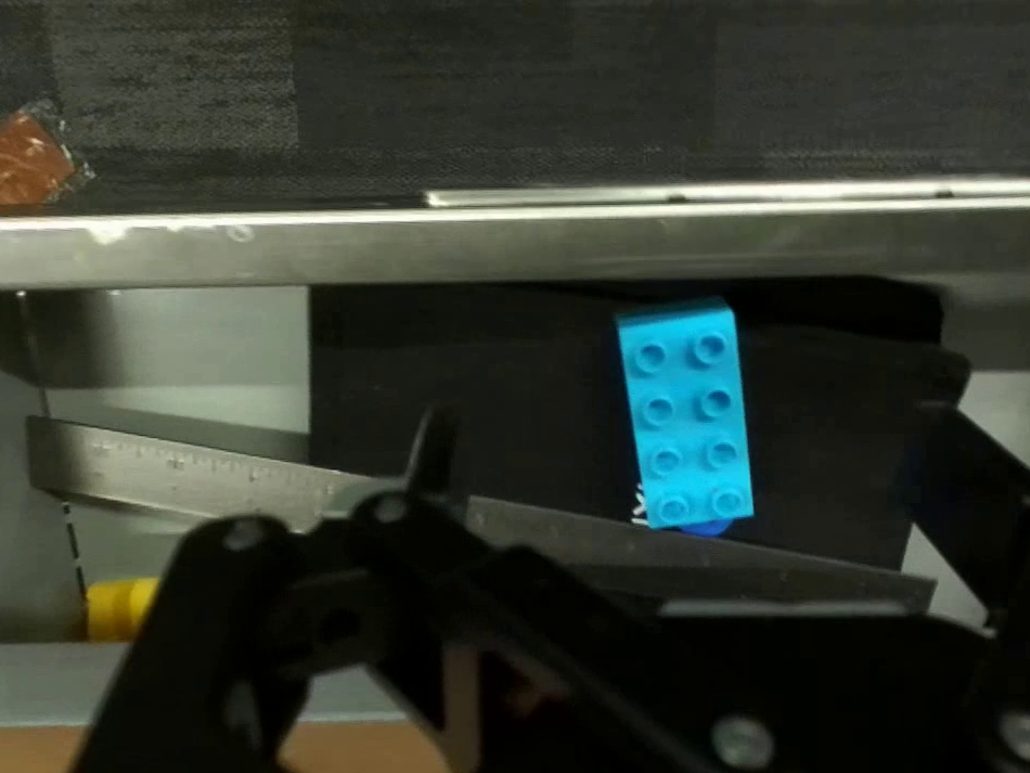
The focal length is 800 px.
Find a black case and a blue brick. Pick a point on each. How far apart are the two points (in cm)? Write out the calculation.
Black case: at (518, 400), depth ≈ 27.3 cm
Blue brick: at (685, 417), depth ≈ 25.3 cm
Offset across the image ≈ 5.4 cm
Depth offset = 27.3 - 25.3 = 2.0 cm
Straight-line distance = √(offset across the image² + depth offset²) = √(5.4² + 2.0²) = 5.8 cm
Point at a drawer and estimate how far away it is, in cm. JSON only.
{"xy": [279, 253], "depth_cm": 20.2}
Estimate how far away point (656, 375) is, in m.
0.25
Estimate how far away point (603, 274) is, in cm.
21.0
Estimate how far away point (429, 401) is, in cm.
27.3
